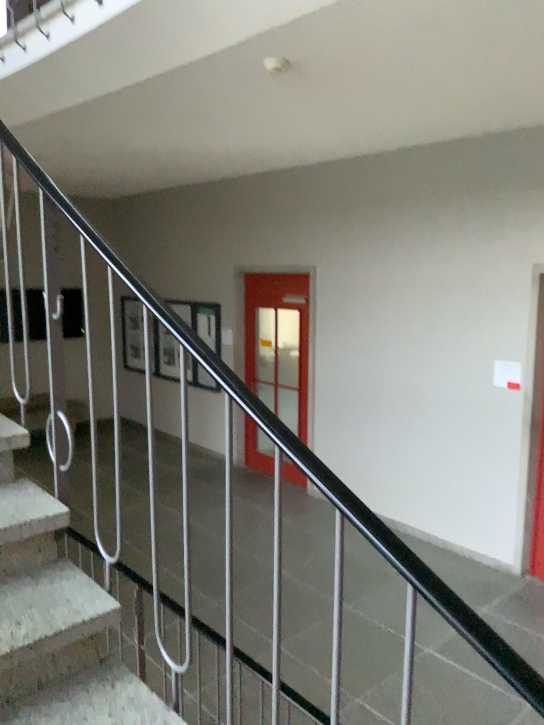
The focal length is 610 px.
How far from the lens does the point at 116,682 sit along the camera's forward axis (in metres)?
1.49

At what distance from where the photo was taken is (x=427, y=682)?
352 centimetres

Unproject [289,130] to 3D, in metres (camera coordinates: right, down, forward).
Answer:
(0.13, -1.63, 4.39)

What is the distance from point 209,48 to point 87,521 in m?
2.18

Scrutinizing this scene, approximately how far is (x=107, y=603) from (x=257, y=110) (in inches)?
124

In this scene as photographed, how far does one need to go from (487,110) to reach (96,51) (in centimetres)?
239

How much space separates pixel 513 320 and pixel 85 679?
4023 millimetres

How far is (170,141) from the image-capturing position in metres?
4.69

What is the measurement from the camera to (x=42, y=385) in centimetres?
197

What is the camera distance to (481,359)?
4852mm

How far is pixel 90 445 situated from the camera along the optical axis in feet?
5.61

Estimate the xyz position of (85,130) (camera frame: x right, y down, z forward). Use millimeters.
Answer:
(-1322, -1595, 4305)

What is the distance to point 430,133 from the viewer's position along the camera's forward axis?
181 inches

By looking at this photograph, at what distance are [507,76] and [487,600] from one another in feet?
12.2

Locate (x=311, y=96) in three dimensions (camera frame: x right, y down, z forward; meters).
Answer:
(0.24, -1.50, 3.51)

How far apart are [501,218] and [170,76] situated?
9.08 feet

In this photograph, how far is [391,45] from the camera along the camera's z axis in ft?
9.05

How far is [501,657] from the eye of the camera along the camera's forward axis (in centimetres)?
83
